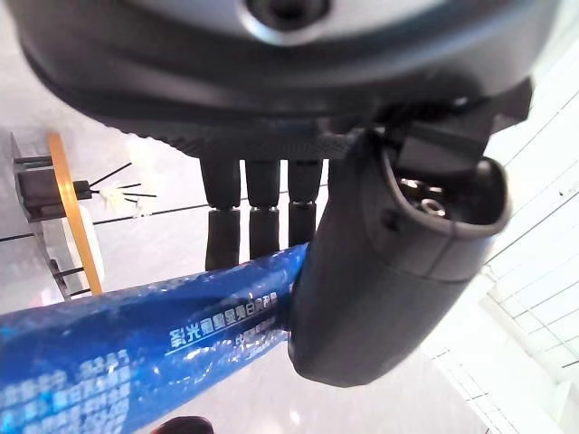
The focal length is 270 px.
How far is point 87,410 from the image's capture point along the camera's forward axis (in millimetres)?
60

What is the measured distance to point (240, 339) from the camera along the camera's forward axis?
0.092 metres

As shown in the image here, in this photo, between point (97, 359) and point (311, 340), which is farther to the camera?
point (311, 340)

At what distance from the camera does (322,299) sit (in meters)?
0.076

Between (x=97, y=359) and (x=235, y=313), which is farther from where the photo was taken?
(x=235, y=313)

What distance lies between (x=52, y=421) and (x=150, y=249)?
22.66 inches

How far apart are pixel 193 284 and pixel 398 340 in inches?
2.50

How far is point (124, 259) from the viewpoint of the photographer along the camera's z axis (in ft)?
1.830

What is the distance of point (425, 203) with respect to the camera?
0.055 m

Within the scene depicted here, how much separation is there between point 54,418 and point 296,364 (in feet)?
0.207

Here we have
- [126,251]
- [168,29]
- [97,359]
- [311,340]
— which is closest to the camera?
[168,29]

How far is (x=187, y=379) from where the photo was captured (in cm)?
7.8

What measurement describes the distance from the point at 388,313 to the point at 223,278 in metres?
0.057

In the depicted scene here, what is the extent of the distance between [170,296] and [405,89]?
0.080m

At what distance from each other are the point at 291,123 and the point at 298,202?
9.3cm

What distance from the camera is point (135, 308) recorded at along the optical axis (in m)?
0.075

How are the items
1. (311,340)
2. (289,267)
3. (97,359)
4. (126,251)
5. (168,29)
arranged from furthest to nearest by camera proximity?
(126,251)
(289,267)
(311,340)
(97,359)
(168,29)

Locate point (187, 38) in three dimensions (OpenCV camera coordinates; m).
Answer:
(-0.016, -0.029, 0.042)

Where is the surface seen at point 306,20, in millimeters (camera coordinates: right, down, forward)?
(2, -31, 41)

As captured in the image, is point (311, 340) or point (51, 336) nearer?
point (51, 336)

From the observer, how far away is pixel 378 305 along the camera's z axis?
6.5 cm

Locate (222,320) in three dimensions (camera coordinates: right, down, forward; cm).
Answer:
(-2.2, 3.0, 8.8)

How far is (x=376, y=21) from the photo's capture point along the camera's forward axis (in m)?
0.041
